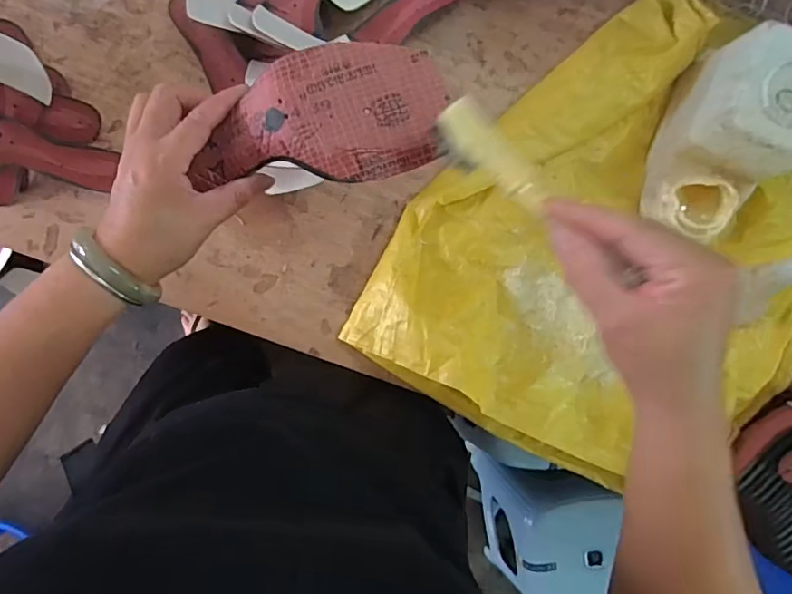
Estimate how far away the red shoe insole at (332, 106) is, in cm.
35.1
